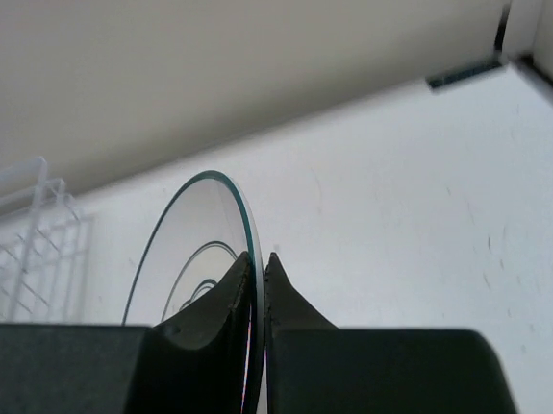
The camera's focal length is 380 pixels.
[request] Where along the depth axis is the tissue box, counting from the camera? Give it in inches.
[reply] not visible
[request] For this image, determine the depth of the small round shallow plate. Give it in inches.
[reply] around 8.0 inches
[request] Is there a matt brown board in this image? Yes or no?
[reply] no
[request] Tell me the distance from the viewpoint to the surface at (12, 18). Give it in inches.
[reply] around 17.6 inches
